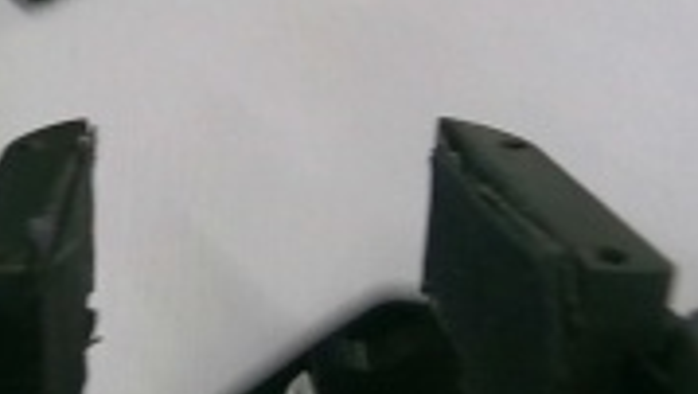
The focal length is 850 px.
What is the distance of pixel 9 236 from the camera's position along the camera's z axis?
0.238ft

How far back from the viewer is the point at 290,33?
19.5 centimetres

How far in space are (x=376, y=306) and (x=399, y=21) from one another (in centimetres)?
6.9

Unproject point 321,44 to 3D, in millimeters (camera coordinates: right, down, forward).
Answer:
(-7, -35, 194)

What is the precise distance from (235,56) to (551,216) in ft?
0.402

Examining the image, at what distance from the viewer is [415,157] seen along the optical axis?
0.181 meters

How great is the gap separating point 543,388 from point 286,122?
0.374 feet

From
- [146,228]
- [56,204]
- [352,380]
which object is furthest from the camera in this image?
[146,228]

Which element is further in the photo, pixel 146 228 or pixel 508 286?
pixel 146 228

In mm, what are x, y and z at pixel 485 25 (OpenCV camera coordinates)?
(30, -39, 198)

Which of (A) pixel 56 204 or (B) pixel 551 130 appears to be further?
(B) pixel 551 130

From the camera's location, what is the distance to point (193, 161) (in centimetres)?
17.9

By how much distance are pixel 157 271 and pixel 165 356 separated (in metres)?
0.018

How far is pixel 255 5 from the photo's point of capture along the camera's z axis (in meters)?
0.199

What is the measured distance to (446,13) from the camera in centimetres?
19.9

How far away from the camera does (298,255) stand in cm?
16.9

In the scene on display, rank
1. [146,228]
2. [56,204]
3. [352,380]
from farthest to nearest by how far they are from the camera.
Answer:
[146,228]
[352,380]
[56,204]

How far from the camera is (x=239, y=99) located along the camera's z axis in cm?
18.6

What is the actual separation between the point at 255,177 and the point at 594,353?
0.110m

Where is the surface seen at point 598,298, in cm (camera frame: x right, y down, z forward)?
(2.0, 0.8, 7.5)

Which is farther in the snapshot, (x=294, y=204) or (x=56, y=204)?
(x=294, y=204)

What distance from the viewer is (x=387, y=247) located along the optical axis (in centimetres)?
17.1
